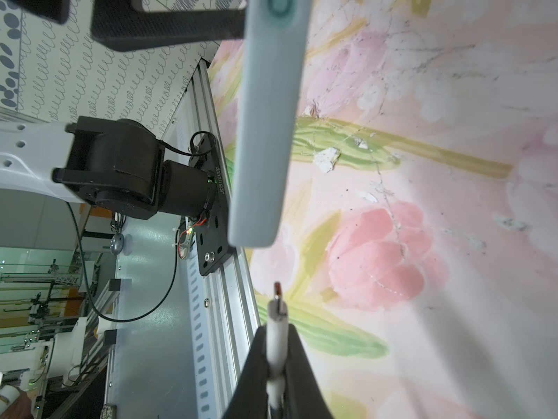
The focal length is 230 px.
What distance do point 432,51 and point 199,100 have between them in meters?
0.395

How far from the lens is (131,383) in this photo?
42.4 centimetres

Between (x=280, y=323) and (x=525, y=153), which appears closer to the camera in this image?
(x=280, y=323)

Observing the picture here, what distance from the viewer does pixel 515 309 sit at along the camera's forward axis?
0.344ft

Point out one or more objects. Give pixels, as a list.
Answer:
- phone (267, 126)
- charging cable (275, 323)

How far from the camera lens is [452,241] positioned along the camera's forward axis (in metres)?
0.125

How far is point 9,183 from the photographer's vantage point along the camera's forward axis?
21.2cm

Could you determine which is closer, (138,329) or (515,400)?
(515,400)

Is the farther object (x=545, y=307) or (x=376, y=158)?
(x=376, y=158)

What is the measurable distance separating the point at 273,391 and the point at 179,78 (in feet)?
1.854

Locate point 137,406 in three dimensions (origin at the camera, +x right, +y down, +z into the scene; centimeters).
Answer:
(-23.4, 30.3, 38.6)

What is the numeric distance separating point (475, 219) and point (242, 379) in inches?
5.00

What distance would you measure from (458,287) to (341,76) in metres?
0.165

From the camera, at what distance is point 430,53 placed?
14.9cm

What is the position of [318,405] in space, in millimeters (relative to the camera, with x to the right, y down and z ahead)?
(10, 46, 60)

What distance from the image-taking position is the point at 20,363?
0.651 meters

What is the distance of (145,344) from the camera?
1.352 feet

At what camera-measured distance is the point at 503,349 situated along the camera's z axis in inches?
4.15
